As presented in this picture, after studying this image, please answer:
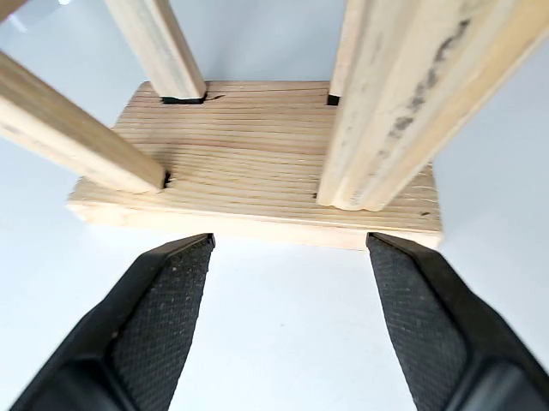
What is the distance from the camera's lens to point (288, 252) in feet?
0.565

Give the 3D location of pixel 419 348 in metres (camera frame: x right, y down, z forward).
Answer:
(0.034, 0.031, 0.065)

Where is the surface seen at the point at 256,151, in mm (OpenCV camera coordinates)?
(-18, -51, 186)

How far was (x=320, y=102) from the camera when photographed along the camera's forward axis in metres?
0.204

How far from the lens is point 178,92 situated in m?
0.213

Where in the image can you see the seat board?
(258,171)

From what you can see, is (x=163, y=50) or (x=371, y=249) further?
(x=163, y=50)

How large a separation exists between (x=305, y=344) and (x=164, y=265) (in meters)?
0.103

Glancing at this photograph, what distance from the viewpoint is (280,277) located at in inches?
6.45

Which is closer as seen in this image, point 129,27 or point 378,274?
point 378,274

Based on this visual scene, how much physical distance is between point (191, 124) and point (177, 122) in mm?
13

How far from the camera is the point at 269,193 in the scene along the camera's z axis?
167 mm

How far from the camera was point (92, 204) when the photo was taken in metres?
0.179

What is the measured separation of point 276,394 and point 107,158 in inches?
6.03

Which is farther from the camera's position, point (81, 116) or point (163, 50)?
point (163, 50)

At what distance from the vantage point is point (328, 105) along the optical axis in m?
0.201

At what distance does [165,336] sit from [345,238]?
0.117 m

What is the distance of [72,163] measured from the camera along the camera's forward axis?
138mm
